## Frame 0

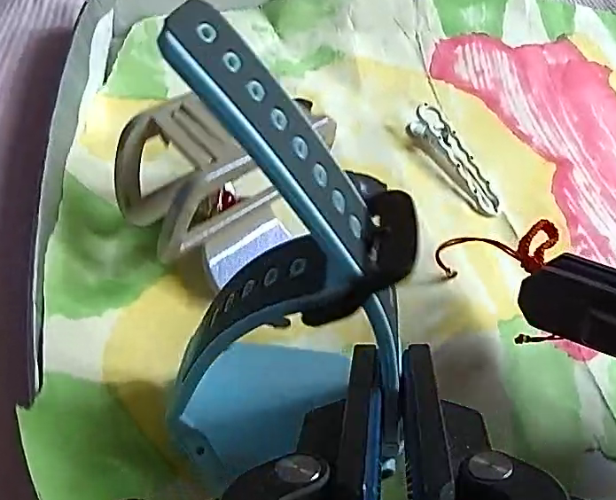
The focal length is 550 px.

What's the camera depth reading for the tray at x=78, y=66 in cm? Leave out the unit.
17.8
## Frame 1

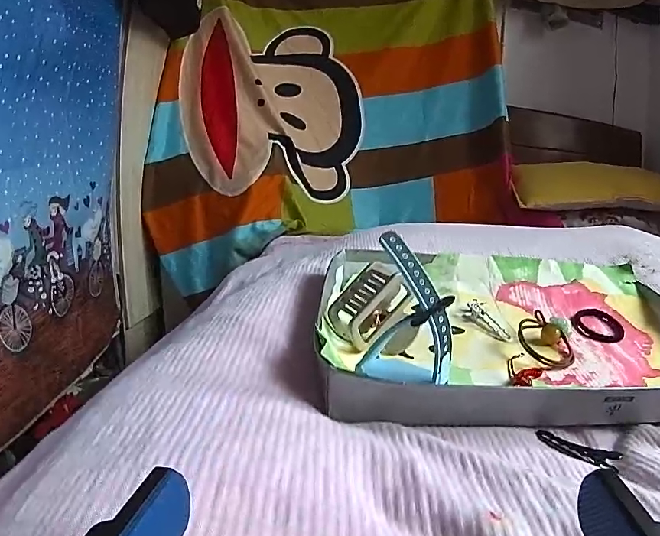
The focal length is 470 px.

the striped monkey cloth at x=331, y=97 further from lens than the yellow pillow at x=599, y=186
Yes
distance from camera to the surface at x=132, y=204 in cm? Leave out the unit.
138.5
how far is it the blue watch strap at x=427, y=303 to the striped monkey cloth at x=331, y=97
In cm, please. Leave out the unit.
153.3
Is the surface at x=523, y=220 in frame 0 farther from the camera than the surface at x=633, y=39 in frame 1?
No
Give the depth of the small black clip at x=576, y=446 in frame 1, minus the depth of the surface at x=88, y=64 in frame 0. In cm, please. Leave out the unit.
4.6
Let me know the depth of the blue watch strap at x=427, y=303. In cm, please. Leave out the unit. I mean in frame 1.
24.9
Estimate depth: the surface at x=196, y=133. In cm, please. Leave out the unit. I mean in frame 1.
145.2
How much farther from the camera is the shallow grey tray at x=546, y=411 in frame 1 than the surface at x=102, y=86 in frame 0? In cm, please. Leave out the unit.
4.7
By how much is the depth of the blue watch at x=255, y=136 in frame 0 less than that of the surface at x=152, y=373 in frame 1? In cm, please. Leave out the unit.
18.3
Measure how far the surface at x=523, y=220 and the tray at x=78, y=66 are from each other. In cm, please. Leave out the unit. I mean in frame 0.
18.3
